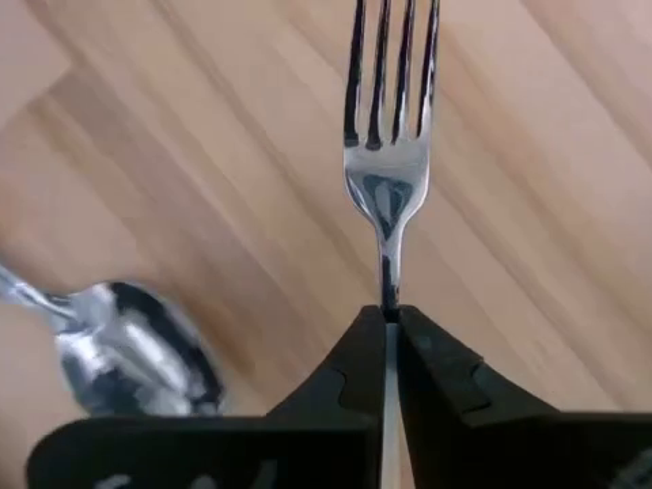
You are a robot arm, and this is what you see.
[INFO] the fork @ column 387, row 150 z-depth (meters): 0.107
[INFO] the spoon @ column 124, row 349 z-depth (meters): 0.122
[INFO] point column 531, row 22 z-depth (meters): 0.134
